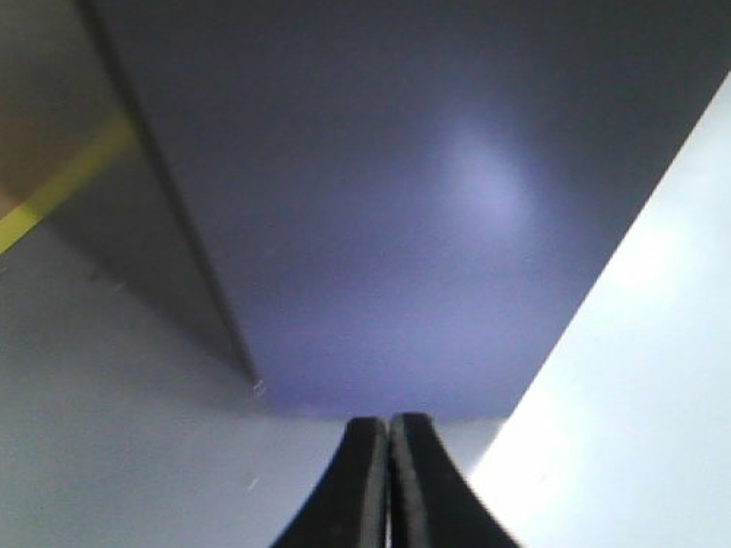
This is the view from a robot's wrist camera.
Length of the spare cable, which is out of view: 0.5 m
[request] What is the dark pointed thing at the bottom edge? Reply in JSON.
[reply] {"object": "gripper"}
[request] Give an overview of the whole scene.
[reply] A large, smooth, dark bluish-grey panel fills most of the view, with a bright glare on it. A grey surface lies around its lower edge, with a pale bright area on the right and a yellow strip on the upper left. Dark gripper fingers poke in from the bottom, and the image is blurry.
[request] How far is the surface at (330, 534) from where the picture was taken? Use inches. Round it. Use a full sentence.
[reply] In camera coordinates, the surface at (330, 534) has a depth of 3 inches.
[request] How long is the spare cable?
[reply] 0.5 m
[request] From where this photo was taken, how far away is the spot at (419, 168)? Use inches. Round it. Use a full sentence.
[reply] The range from the camera to the spot at (419, 168) is 20 inches.
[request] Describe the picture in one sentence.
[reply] A blurry close-up shows a large, flat, dark bluish-grey panel with a shiny spot, above a grey surface, with dark gripper fingers at the bottom.
